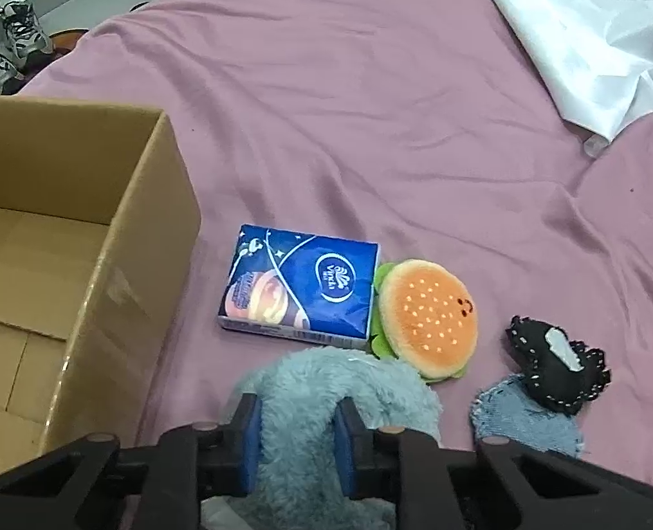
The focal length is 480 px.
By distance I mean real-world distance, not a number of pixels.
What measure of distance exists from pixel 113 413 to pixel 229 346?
0.080 metres

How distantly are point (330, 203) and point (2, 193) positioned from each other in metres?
0.190

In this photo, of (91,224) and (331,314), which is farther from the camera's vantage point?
(91,224)

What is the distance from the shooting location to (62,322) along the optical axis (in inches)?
8.38

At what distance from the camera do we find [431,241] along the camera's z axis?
264 millimetres

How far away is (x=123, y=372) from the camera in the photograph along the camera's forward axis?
16.0 centimetres

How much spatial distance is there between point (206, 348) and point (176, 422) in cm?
4.0

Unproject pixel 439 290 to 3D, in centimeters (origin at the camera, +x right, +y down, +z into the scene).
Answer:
(5.3, 1.2, 22.2)

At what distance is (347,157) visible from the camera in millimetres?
287

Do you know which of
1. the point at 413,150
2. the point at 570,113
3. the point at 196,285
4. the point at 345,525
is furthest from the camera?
the point at 570,113

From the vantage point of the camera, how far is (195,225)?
0.728ft

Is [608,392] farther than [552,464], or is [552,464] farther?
[608,392]

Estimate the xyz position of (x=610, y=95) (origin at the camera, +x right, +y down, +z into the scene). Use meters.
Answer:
(0.247, -0.150, 0.344)

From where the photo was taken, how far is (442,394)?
0.223m

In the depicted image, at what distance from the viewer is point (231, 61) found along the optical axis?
1.057ft

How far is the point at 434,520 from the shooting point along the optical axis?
0.214 ft

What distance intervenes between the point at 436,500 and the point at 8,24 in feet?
4.059

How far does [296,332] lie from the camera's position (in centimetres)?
22.0

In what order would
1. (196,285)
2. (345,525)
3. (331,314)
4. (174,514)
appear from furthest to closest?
(196,285)
(331,314)
(345,525)
(174,514)

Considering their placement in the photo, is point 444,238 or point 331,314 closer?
point 331,314

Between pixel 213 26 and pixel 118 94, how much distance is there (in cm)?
10.1

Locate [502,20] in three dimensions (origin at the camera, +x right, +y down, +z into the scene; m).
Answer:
(0.173, -0.238, 0.400)

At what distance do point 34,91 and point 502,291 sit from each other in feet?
1.143
